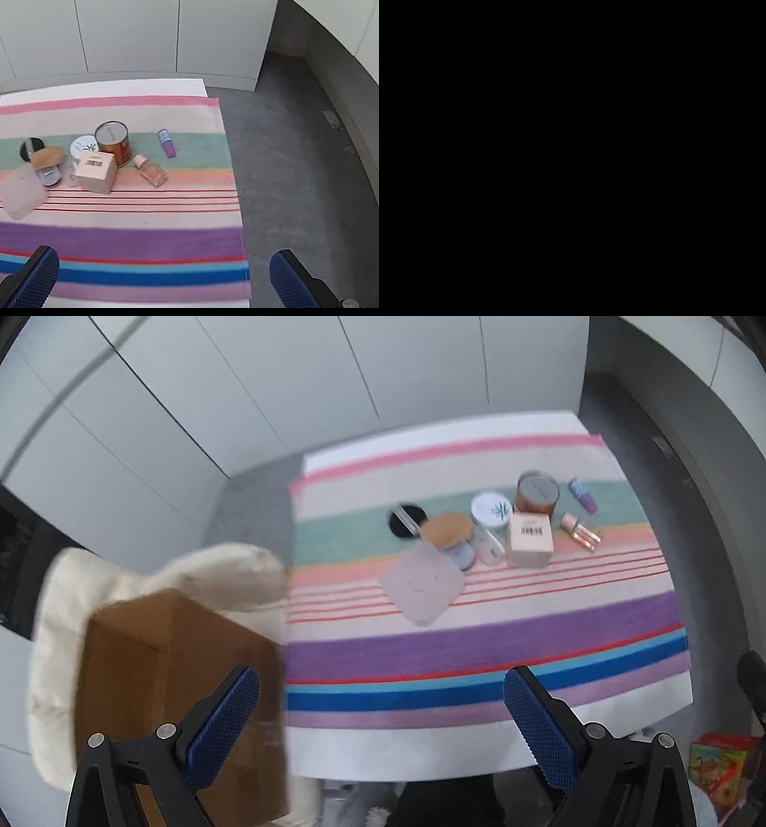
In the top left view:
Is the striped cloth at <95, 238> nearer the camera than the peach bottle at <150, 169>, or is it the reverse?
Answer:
The striped cloth.
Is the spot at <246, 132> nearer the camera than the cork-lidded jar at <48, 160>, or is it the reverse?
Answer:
The cork-lidded jar at <48, 160>.
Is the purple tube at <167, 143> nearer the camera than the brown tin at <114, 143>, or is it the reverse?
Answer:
The brown tin.
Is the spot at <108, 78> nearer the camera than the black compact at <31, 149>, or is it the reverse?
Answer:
The black compact at <31, 149>.
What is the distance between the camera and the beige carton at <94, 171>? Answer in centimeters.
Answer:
About 36.3 centimeters.
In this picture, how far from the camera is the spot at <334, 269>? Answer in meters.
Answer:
About 0.779 meters.
